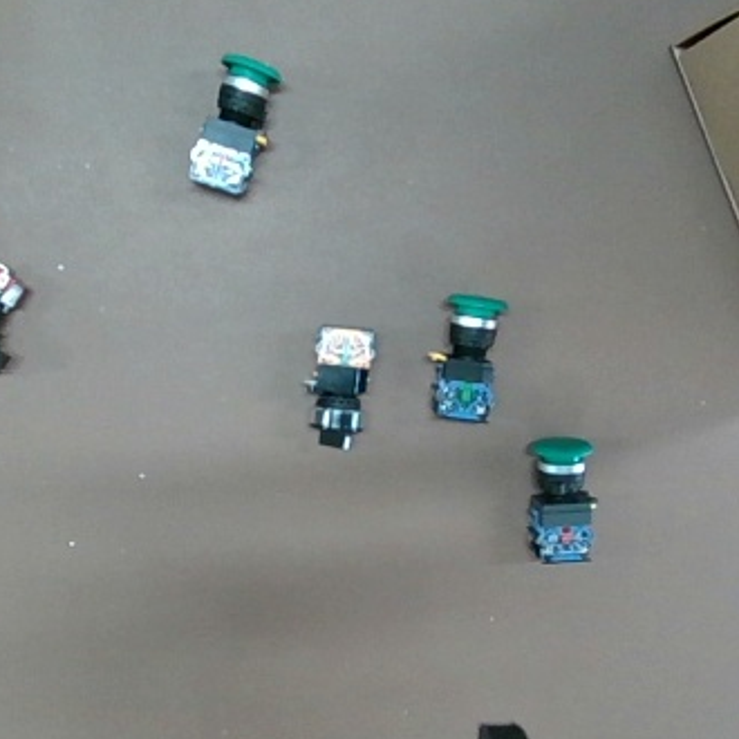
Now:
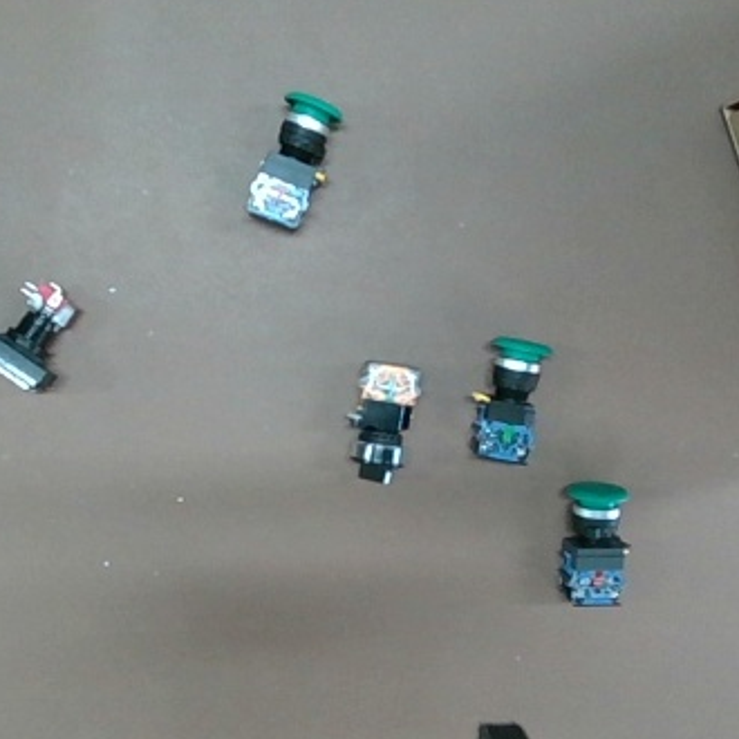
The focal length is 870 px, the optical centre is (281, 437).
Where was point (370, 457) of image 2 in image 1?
[329, 423]
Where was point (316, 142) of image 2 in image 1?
[255, 104]
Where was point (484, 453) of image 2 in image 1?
[444, 413]
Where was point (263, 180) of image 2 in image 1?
[203, 146]
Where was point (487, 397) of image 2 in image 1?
[444, 356]
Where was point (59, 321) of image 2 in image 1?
[7, 301]
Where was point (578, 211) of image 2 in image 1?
[529, 161]
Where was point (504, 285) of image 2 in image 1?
[457, 241]
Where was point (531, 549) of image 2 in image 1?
[498, 508]
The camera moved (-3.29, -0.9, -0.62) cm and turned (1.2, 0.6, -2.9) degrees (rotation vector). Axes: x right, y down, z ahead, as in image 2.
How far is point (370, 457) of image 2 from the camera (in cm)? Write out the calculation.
In image 1: (329, 423)
Lens distortion: small
Without the rotation = (329, 423) rotated by (-1.2, -0.6, 2.9) degrees = (320, 443)
Shift in x = 320 − 370 = -50 px
Pixels from centre = 320 − 281 = 39 px
Depth = (focal length × move right − pixels from centre × move ahead) ÷ shift = (870 × (-3.29) − 39 × (-0.62)) ÷ (-50) = (-2862.3 − (-24.18)) ÷ (-50) = -2838.12 ÷ (-50) = 56.8 cm
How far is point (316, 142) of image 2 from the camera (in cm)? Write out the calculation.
In image 1: (255, 104)
Lens distortion: small
Without the rotation = (255, 104) rotated by (-1.2, -0.6, 2.9) degrees = (262, 124)
Shift in x = 262 − 316 = -54 px
Pixels from centre = 262 − 281 = -19 px
Depth = (focal length × move right − pixels from centre × move ahead) ÷ shift = (870 × (-3.29) − (-19) × (-0.62)) ÷ (-54) = (-2862.3 − 11.78) ÷ (-54) = -2874.08 ÷ (-54) = 53.2 cm
